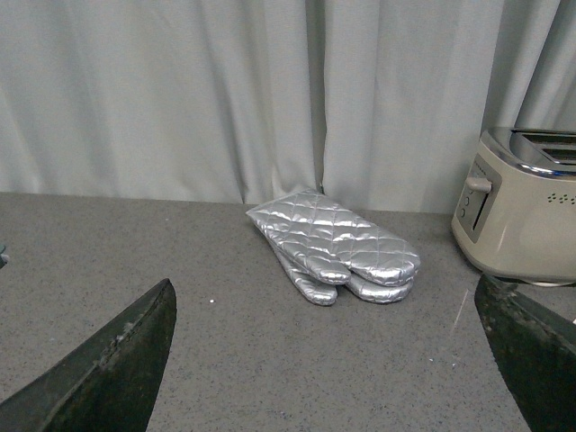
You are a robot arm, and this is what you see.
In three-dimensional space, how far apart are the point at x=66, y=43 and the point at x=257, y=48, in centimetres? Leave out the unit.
30.7
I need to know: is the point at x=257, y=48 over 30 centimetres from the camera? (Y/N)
Y
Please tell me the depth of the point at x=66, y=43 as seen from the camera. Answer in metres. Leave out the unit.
0.568
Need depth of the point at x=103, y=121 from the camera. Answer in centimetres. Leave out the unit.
63.2
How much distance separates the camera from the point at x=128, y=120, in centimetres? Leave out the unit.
62.8
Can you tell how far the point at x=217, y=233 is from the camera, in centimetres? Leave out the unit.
61.8
